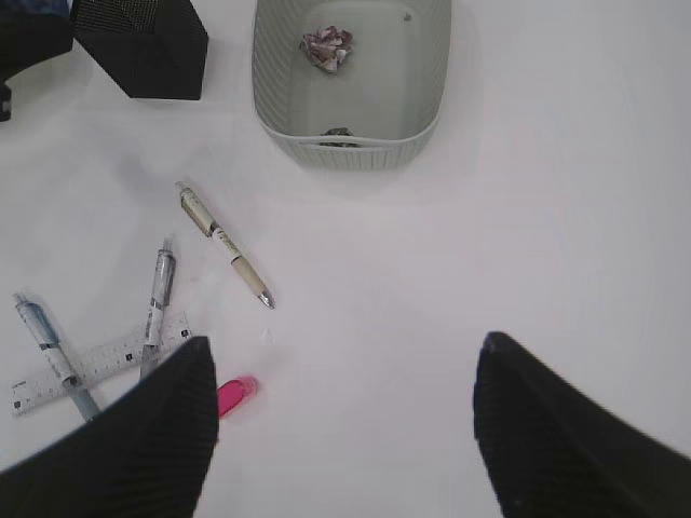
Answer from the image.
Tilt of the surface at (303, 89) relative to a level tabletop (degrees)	12
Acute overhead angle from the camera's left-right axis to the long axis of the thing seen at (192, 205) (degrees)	50
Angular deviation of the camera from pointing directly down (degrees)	12
